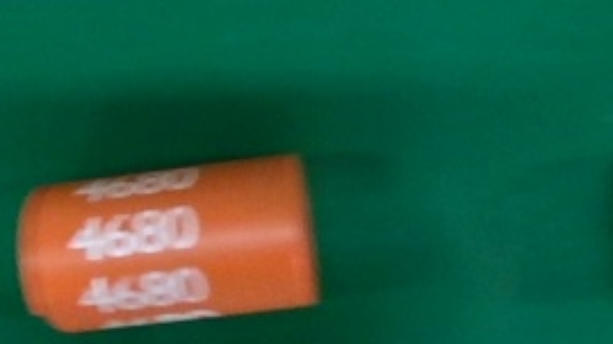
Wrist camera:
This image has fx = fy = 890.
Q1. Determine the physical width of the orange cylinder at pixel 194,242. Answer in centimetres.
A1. 4.4

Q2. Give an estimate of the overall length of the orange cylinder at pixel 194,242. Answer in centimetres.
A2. 8.3

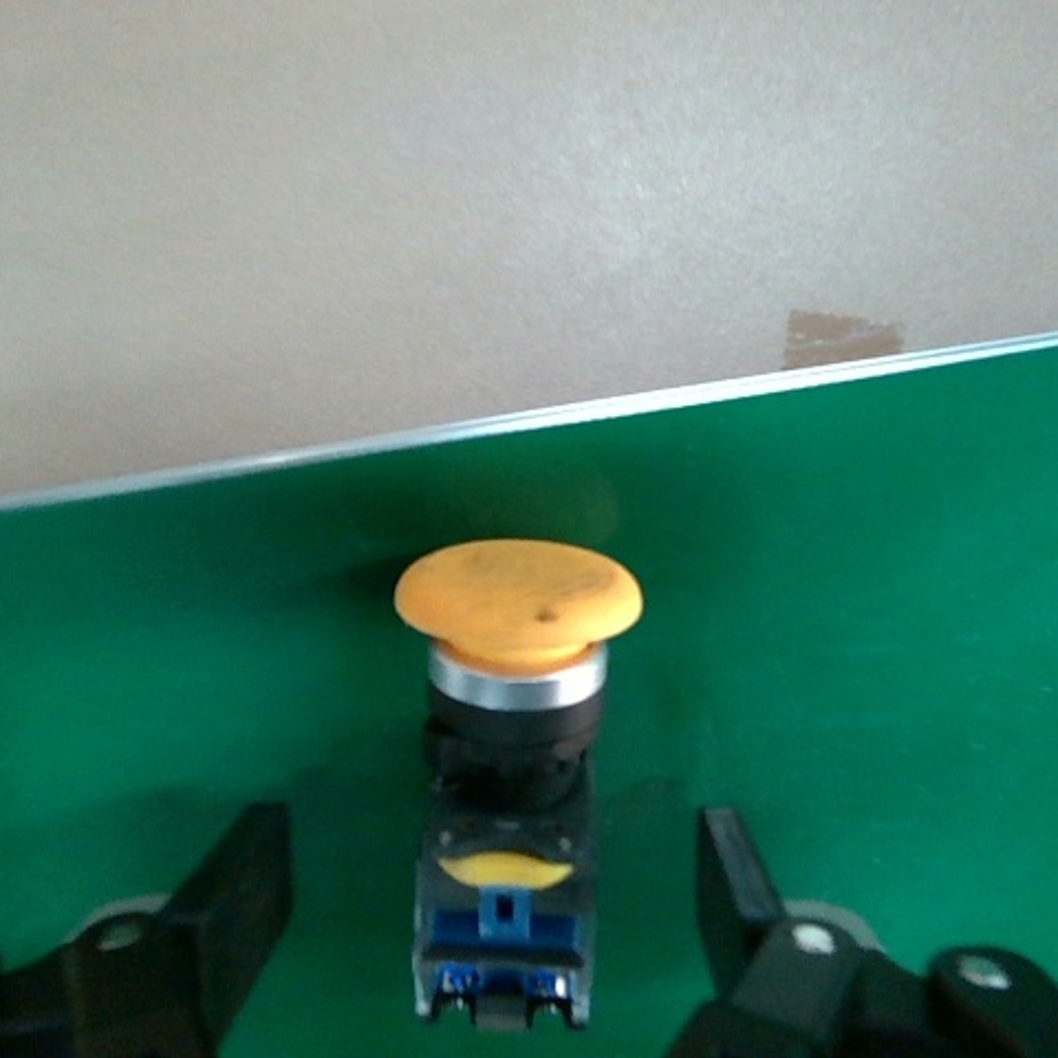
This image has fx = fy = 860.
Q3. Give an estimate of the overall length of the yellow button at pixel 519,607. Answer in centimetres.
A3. 4.1

